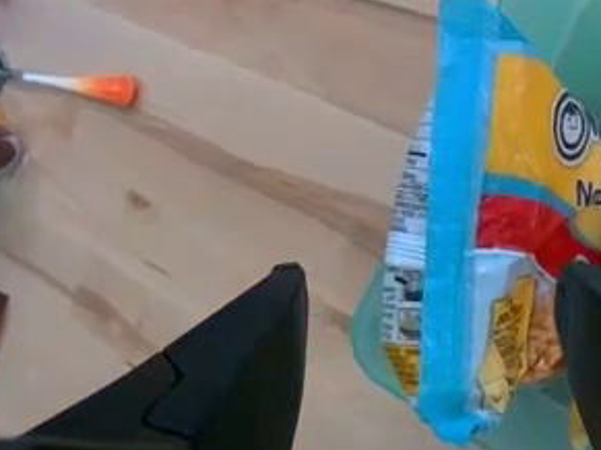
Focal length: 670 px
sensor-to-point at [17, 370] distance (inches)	17
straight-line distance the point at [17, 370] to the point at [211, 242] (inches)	7
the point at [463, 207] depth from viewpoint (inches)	7
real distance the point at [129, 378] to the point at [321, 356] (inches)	10
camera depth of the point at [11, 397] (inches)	17
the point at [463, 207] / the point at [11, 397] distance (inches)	14
